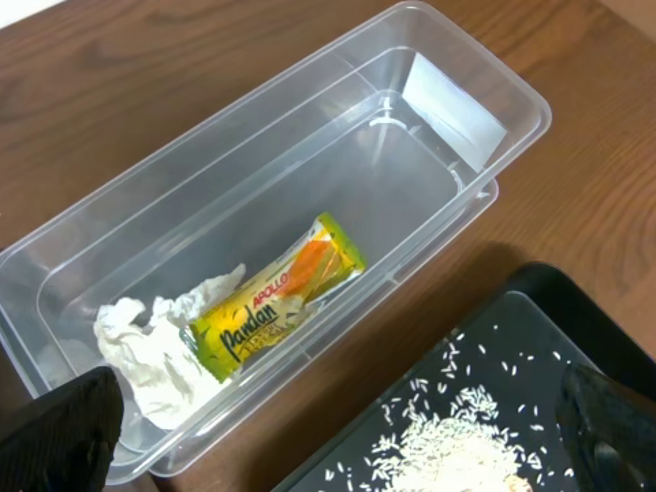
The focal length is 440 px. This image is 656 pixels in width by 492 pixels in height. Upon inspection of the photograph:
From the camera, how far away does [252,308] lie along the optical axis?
0.30m

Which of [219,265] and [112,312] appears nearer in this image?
[112,312]

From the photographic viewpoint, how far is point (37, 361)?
0.691 ft

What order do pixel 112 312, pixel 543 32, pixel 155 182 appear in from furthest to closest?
pixel 543 32
pixel 112 312
pixel 155 182

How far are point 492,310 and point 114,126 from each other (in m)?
0.34

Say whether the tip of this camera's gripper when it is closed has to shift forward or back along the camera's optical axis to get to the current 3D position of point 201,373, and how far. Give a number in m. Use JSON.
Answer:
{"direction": "forward", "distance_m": 0.179}

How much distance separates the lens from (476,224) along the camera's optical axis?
358 mm

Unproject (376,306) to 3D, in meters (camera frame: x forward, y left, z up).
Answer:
(0.328, -0.036, -0.045)

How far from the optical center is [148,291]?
0.32 metres

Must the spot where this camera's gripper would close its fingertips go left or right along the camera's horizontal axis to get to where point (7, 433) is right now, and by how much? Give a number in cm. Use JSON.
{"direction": "left", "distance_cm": 4.8}

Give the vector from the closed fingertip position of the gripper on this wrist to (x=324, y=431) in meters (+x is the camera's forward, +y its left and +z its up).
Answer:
(0.199, 0.003, -0.088)

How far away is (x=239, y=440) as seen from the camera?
289 millimetres

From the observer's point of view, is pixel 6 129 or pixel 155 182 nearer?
pixel 155 182

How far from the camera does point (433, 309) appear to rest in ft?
1.08

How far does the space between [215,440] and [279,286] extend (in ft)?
0.35

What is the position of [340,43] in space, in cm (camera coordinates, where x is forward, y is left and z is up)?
(28.5, -0.8, 13.1)

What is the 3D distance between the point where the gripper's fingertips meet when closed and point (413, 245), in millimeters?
190

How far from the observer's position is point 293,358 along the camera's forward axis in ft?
0.99

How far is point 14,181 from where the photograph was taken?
0.35m

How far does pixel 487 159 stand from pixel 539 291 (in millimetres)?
106

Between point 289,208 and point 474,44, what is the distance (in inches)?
6.95

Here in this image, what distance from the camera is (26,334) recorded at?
21.7 centimetres

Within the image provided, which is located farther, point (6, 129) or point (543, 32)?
point (543, 32)

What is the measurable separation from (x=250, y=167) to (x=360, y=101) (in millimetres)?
106

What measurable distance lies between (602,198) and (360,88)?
0.23 metres

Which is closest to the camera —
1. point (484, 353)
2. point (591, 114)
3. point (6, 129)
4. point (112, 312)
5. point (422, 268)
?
point (112, 312)

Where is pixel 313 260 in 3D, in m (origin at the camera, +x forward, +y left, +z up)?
(0.321, 0.010, -0.010)
